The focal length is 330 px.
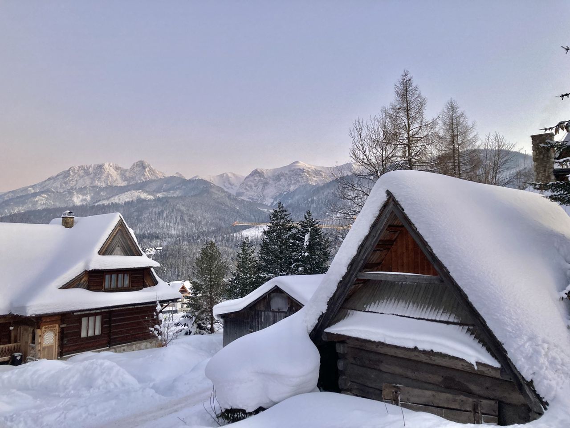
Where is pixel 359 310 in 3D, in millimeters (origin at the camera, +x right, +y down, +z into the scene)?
(1466, 1906, 6449)

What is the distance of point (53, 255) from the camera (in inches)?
897

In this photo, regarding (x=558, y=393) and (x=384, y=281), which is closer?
(x=558, y=393)

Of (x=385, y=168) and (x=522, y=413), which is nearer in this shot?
(x=522, y=413)

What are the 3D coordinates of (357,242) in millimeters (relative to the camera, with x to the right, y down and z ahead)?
(1316, 511, 5898)

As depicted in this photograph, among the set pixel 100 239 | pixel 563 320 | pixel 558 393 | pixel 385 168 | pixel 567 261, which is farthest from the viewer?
pixel 100 239

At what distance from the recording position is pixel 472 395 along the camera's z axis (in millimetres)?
4961

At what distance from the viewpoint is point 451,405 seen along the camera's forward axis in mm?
5121

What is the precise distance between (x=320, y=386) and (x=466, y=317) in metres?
3.28

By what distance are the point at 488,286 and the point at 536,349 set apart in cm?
87

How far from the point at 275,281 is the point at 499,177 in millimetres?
22433

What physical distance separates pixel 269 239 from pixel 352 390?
24.7 metres

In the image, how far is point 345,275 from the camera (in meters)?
6.05

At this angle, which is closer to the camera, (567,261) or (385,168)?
(567,261)

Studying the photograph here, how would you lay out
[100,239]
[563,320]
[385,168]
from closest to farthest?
[563,320], [385,168], [100,239]

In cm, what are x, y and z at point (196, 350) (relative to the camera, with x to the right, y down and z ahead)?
(-551, 847, 2025)

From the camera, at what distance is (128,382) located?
574 inches

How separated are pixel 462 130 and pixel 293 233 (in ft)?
56.0

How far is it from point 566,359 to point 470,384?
1481 mm

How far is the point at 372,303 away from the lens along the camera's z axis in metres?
6.41

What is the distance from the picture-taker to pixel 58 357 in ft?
64.7

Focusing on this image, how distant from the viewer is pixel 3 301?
1850cm

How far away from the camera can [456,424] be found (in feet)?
12.1
